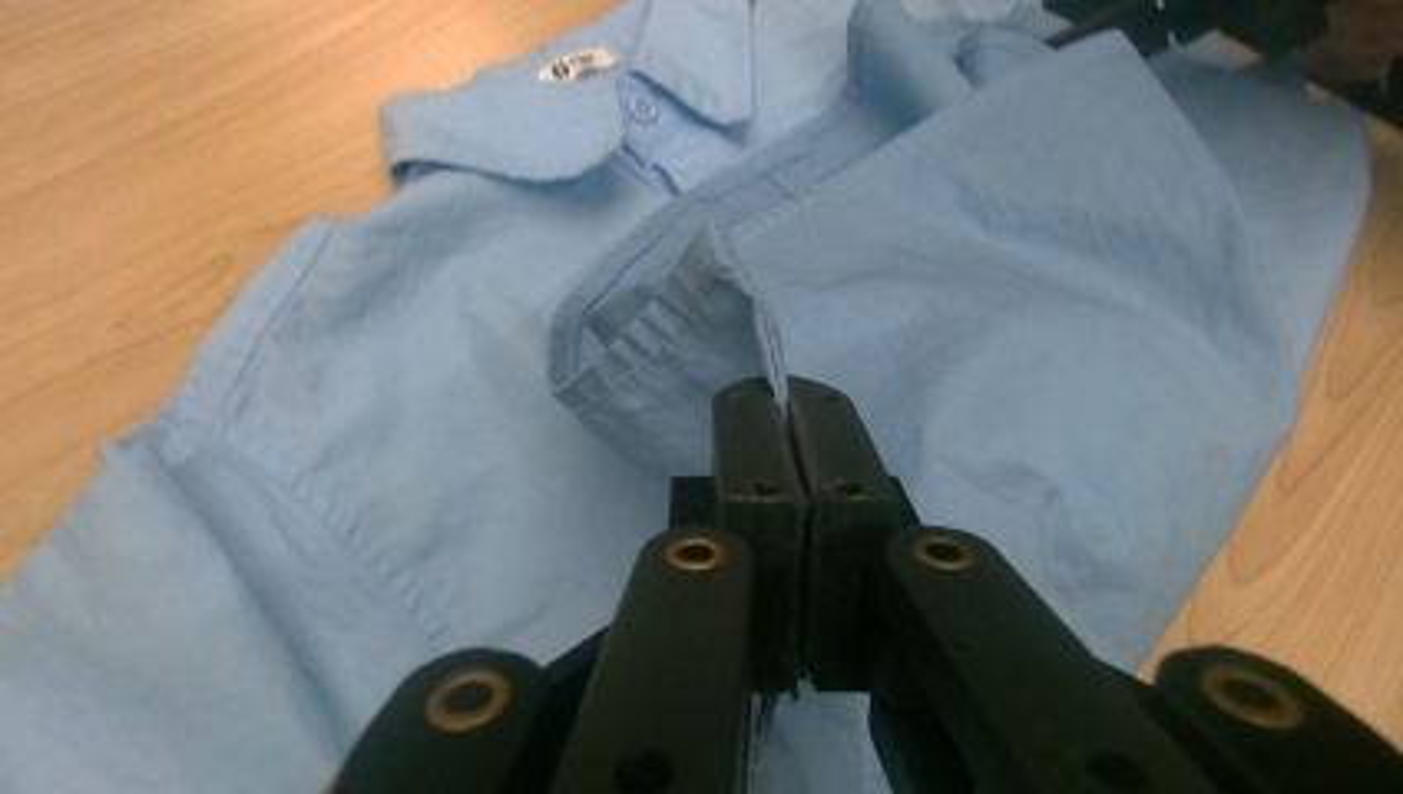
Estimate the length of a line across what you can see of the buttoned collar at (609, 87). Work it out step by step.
Actual size ≈ 14.3 cm
Opposite edges: (389, 158), (748, 43)
Size in pixels = sqrt((748 - 389)^2 + (158 - 43)^2) = 377 px
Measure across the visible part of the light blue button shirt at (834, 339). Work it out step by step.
Actual size ≈ 41.1 cm
Opposite edges: (107, 452), (1340, 262)
Size in pixels = sqrt((1340 - 107)^2 + (452 - 262)^2) = 1248 px
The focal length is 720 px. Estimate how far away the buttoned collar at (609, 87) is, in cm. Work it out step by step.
Distance = focal length * actual size / size in pixels = 720 * 14.3 / 377 = 27.3 cm
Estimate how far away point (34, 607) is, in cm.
16.3
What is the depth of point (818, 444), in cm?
8.8
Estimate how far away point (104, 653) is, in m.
0.161
